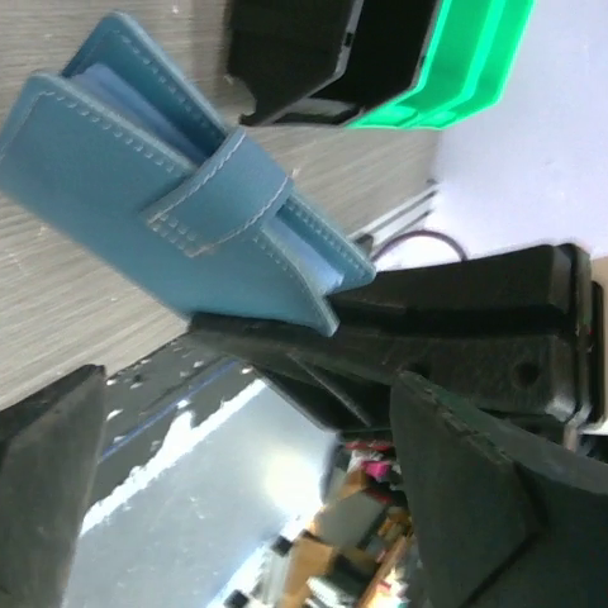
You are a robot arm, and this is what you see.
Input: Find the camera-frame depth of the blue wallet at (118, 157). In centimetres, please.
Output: Close to 13.5 cm.
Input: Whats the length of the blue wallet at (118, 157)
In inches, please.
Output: It's 4.2 in long.
